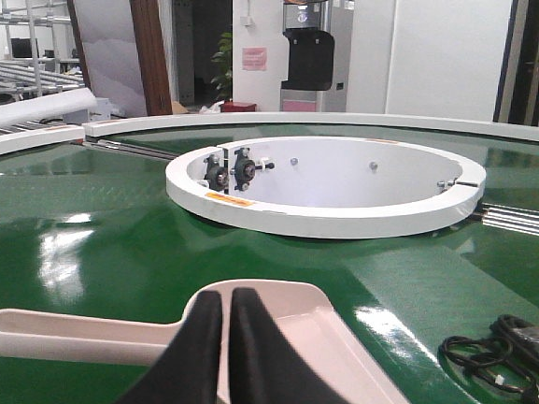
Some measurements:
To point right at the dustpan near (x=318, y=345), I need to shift 83 millimetres right and 192 millimetres down.
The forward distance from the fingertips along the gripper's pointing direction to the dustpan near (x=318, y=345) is 226 millimetres.
